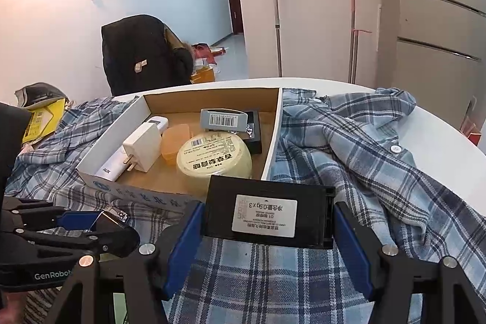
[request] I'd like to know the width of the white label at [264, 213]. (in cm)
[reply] 1.9 centimetres.
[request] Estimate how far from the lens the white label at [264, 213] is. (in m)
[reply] 0.109 metres.
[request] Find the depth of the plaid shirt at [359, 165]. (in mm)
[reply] 211 millimetres.
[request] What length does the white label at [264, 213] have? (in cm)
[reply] 3.1 centimetres.
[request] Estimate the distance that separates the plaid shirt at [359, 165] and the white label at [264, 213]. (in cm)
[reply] 13.9 centimetres.
